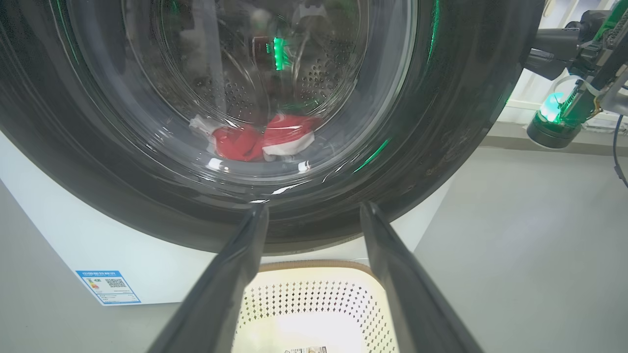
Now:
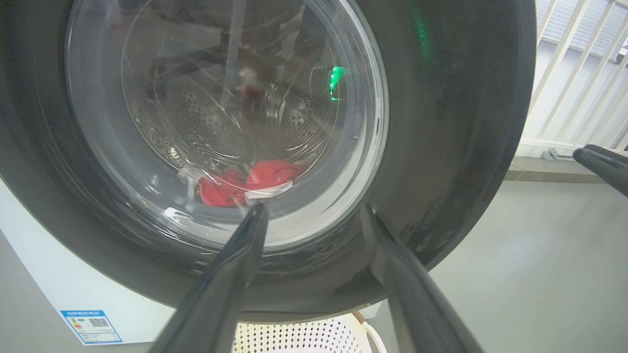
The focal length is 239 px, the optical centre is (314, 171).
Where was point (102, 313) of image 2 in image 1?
[118, 273]
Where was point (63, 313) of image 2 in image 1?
[79, 273]
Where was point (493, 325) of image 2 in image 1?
[515, 295]
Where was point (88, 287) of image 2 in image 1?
[101, 247]
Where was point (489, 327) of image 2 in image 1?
[512, 297]
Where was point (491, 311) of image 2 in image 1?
[513, 281]
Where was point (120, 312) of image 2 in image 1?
[137, 272]
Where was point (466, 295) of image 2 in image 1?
[487, 265]
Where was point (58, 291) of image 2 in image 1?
[71, 251]
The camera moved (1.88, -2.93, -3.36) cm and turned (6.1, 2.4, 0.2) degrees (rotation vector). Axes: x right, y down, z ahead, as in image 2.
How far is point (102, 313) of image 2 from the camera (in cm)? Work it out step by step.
In image 1: (118, 273)
Lens distortion: too large to triangulate
Depth ≈ 37.3 cm
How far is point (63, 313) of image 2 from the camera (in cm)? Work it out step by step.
In image 1: (79, 273)
Lens distortion: too large to triangulate
Depth ≈ 35.8 cm
